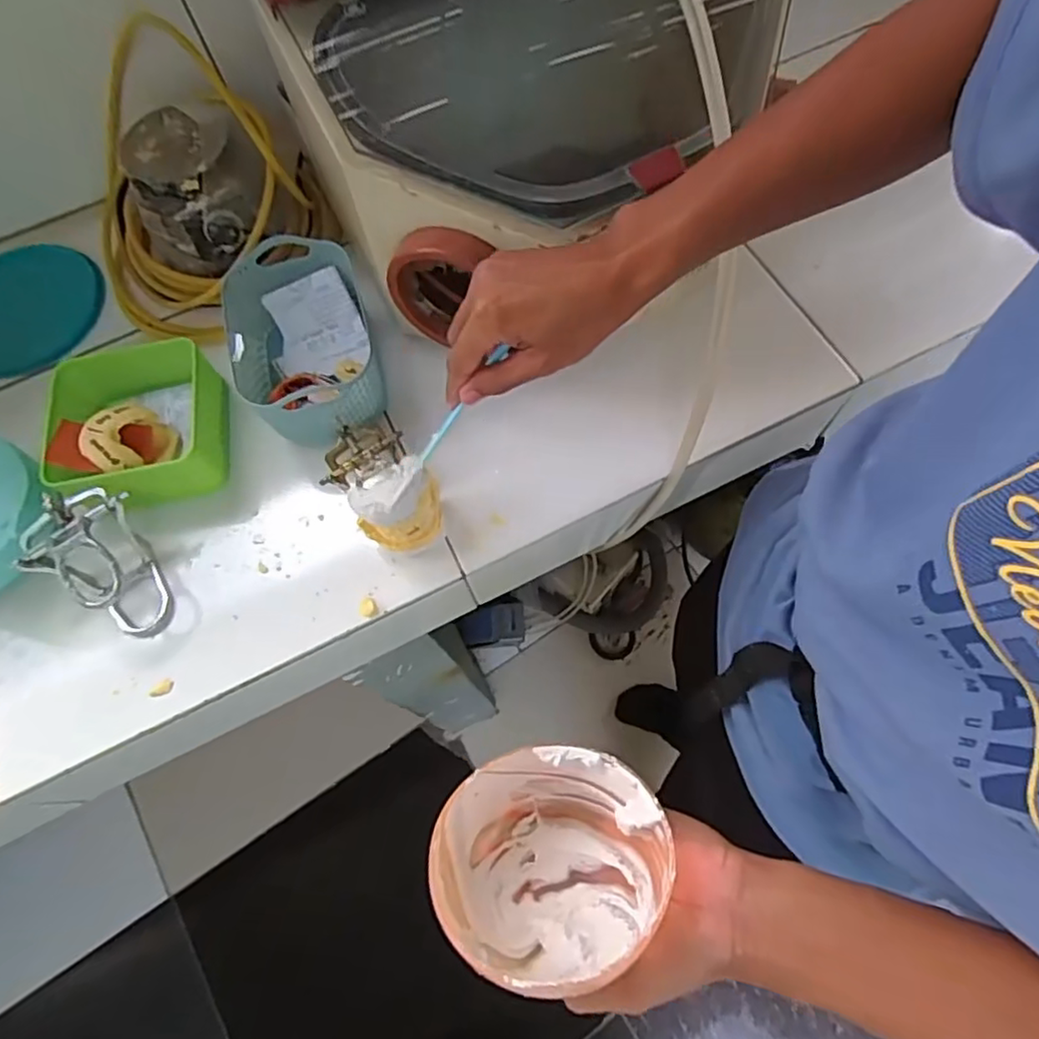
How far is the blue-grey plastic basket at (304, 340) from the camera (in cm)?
58.6
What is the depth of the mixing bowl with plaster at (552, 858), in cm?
35.8
